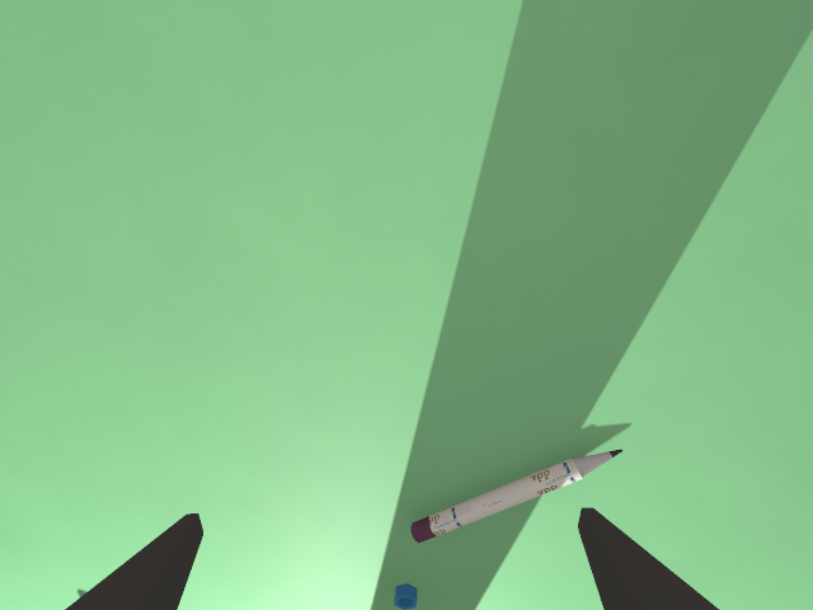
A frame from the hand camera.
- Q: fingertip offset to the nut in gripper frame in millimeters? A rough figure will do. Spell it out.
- Right five millimetres, down two hundred twenty-four millimetres and forward one hundred twenty-two millimetres
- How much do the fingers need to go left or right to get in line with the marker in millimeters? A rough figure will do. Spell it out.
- Right sixty-nine millimetres
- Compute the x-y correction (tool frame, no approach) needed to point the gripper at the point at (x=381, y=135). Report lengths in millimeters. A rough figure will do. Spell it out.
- Left six millimetres and up ninety millimetres
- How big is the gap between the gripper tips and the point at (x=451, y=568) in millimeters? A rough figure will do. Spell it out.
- Two hundred forty-five millimetres
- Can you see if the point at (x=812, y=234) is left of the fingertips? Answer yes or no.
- No
